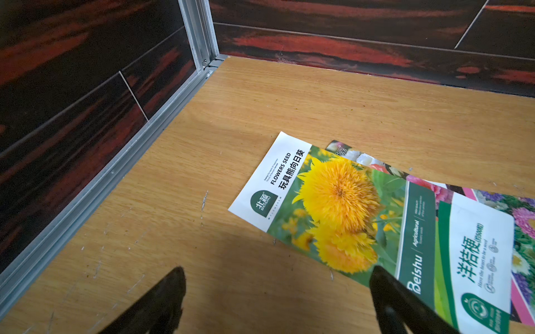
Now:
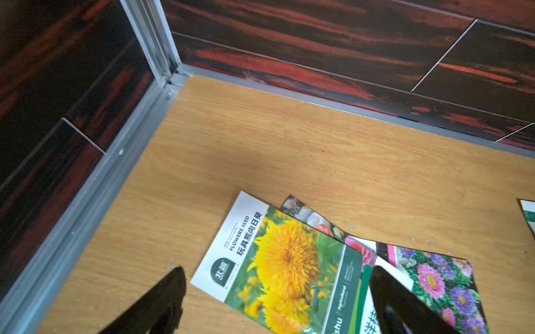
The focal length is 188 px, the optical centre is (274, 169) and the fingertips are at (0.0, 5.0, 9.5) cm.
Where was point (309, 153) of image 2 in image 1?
[349, 108]
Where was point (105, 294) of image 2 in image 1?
[137, 219]
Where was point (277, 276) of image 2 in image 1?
[328, 210]
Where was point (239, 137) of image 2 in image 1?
[275, 96]
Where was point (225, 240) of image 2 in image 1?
[265, 174]
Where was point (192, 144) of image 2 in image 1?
[229, 101]
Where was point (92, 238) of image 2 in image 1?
[130, 170]
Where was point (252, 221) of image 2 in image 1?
[294, 157]
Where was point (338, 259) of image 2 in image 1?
[403, 193]
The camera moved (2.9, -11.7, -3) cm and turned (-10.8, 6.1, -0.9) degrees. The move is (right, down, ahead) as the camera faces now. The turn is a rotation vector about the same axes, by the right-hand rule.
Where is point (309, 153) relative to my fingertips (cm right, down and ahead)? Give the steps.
Same point in image 1: (349, 108)
Lens distortion: small
With the camera's turn undone = (349, 108) rotated by (10.8, -6.1, 0.9) degrees = (333, 70)
Shift in y = 70 - 153 = -83 px
Pixels from centre = 70 - 169 = -99 px
Depth = (focal length × move down - pixels from centre × move ahead) / shift = (188 × (-11.7) - (-99) × (-3)) / (-83) = (-2199.6 - 297) / (-83) = -2496.6 / (-83) = 30.1 cm
Right of the camera ≈ 5.7 cm
Down from the camera ≈ -2.3 cm
From the fingertips = (right, down, depth) - fingertips = (5.7, -2.3, 30.1) - (0.0, 5.0, 9.5) = (5.7, -7.3, 20.6) cm
Between the fingers? no
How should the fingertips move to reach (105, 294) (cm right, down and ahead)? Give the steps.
Same point in image 1: (137, 219)
Lens distortion: small
With the camera's turn undone = (137, 219) rotated by (10.8, -6.1, 0.9) degrees = (108, 183)
Shift in y = 183 - 294 = -111 px
Pixels from centre = 183 - 169 = 14 px
Depth = (focal length × move down - pixels from centre × move ahead) / shift = (188 × (-11.7) - 14 × (-3)) / (-111) = (-2199.6 - (-42)) / (-111) = -2157.6 / (-111) = 19.4 cm
Right of the camera ≈ -17.5 cm
Down from the camera ≈ 12.1 cm
From the fingertips = (right, down, depth) - fingertips = (-17.5, 12.1, 19.4) - (0.0, 5.0, 9.5) = (-17.5, 7.1, 9.9) cm
Between the fingers? no
